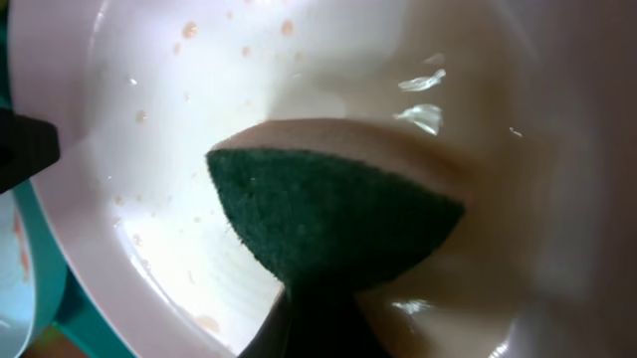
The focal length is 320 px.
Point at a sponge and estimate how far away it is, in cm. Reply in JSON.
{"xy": [341, 197], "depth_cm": 7.0}
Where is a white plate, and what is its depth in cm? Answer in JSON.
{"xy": [151, 76], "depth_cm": 10.5}
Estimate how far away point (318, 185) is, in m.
0.071
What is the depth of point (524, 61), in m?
0.063
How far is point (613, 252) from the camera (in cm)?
6.5
